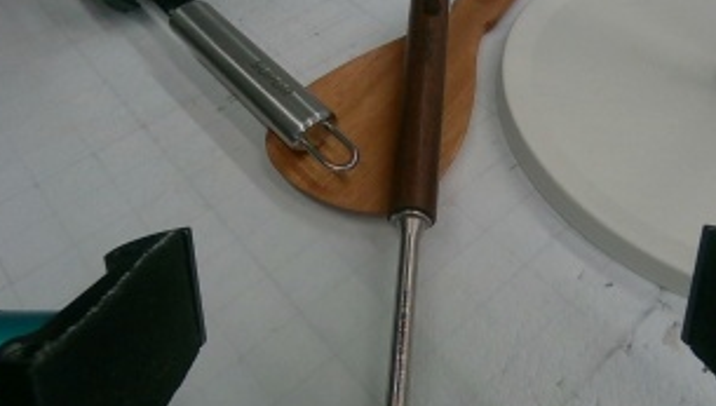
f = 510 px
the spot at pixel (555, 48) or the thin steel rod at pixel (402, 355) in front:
the thin steel rod at pixel (402, 355)
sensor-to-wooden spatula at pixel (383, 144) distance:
20.4 centimetres
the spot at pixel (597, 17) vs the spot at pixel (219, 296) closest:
the spot at pixel (219, 296)
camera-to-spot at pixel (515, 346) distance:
15.9 centimetres
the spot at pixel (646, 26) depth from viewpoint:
22.8 centimetres
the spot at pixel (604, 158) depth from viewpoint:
18.6 centimetres
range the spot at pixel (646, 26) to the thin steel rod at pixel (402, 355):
19.2 centimetres
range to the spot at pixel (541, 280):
17.2 centimetres
